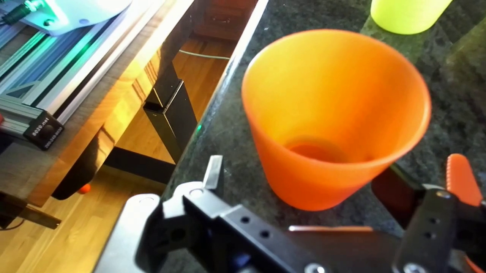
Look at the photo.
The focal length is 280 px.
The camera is 17.6 cm above the countertop.
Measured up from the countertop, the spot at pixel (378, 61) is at 7.9 cm.
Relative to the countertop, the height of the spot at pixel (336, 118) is 3.5 cm.
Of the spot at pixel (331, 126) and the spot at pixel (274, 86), the spot at pixel (331, 126) is lower.
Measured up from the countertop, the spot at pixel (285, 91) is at 5.6 cm.
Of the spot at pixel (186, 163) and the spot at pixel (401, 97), the spot at pixel (401, 97) is higher.
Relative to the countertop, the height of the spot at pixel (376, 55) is 8.1 cm.
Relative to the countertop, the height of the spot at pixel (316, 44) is 8.1 cm.
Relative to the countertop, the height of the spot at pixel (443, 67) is 0.0 cm.
